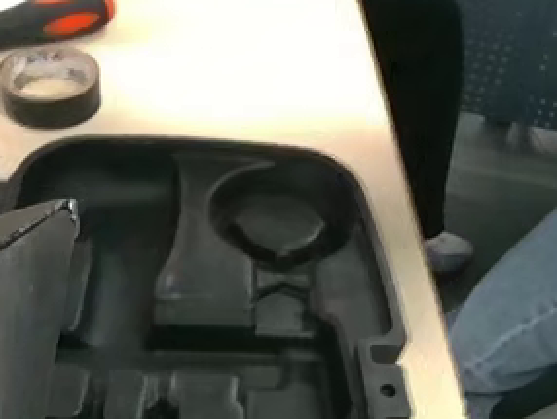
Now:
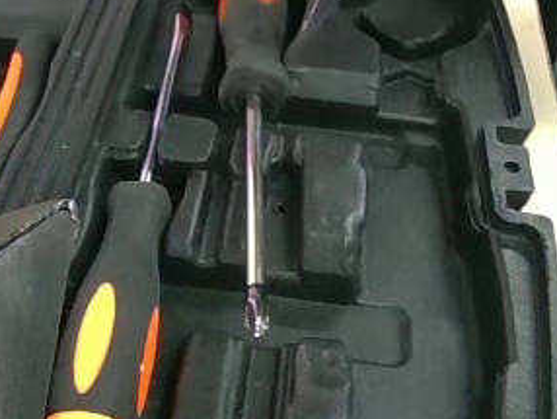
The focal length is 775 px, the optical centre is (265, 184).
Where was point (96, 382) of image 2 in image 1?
out of view
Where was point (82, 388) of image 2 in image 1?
out of view
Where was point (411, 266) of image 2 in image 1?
out of view
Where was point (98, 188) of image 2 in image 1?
out of view
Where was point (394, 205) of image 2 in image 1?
out of view
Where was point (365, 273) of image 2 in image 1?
out of view
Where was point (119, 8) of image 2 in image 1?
out of view
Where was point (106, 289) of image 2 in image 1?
out of view
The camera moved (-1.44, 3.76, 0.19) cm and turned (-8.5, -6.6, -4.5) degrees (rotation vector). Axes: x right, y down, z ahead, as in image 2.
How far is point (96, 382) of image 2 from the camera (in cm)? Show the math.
In image 1: out of view, so can't triangulate
Estimated depth ≈ 18.8 cm
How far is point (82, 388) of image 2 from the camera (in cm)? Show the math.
In image 1: out of view, so can't triangulate
Estimated depth ≈ 18.7 cm
